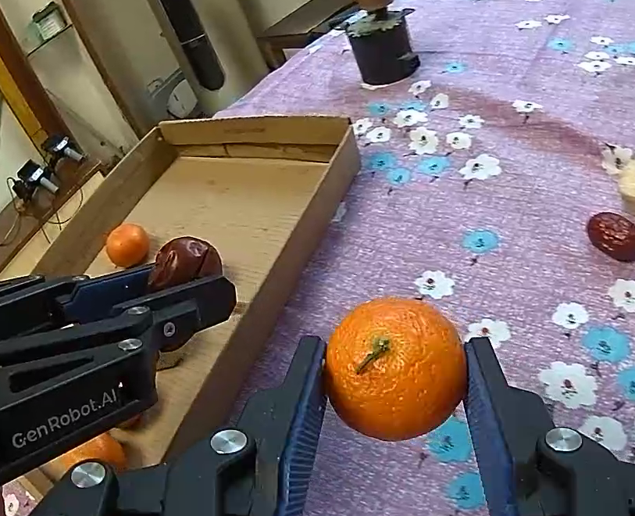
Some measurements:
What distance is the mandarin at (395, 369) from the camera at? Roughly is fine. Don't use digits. four inches
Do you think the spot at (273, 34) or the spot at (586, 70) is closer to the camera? the spot at (586, 70)
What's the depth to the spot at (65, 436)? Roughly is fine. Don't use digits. four inches
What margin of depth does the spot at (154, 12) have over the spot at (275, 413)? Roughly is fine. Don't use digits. sixty-six inches
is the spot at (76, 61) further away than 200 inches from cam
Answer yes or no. no
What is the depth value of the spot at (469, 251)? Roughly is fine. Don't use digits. ten inches
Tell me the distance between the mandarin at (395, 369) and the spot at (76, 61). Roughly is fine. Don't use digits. eighty-five inches
